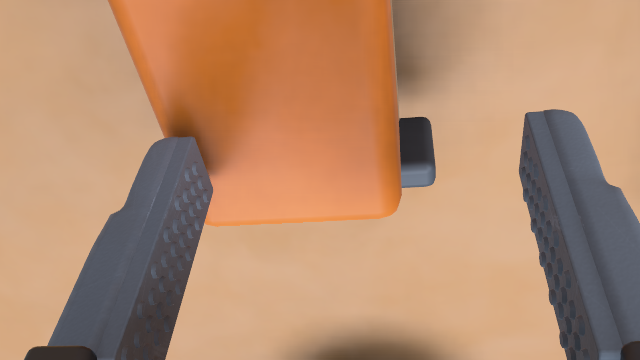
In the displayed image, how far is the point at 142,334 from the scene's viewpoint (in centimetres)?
9.8

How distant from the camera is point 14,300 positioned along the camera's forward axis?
0.32 metres

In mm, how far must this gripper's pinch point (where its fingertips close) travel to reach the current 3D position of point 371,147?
5

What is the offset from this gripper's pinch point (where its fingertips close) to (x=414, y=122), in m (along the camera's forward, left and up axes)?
(0.059, -0.022, 0.012)

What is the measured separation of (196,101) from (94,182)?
0.465ft

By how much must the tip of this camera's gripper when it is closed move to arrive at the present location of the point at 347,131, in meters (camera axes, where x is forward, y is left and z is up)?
(0.001, 0.002, 0.005)

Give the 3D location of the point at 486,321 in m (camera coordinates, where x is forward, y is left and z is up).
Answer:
(0.299, -0.084, -0.071)

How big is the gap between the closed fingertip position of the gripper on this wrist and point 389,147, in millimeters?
10

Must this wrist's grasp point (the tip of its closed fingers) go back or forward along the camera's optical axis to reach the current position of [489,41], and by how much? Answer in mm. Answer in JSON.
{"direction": "forward", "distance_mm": 63}

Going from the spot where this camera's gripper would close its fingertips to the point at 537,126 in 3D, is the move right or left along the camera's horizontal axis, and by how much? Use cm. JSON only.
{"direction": "right", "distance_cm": 3.4}

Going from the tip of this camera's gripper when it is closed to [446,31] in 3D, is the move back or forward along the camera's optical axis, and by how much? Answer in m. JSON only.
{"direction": "forward", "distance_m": 0.062}

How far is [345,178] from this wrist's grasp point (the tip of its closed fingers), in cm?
1.2

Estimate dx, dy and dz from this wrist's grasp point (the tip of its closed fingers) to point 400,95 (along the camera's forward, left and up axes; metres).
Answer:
(0.080, -0.020, 0.024)

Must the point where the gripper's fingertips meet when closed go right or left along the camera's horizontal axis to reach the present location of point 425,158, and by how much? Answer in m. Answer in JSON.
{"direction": "right", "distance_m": 0.023}

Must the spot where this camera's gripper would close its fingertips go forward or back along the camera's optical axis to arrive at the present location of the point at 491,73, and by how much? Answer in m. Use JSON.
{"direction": "forward", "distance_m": 0.071}

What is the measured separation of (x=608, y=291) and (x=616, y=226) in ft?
0.04

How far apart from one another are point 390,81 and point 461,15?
0.07m

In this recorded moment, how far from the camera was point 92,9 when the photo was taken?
195 mm

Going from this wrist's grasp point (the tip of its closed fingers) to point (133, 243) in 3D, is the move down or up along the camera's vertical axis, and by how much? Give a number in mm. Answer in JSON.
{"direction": "down", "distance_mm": 17}

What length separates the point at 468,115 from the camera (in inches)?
8.41
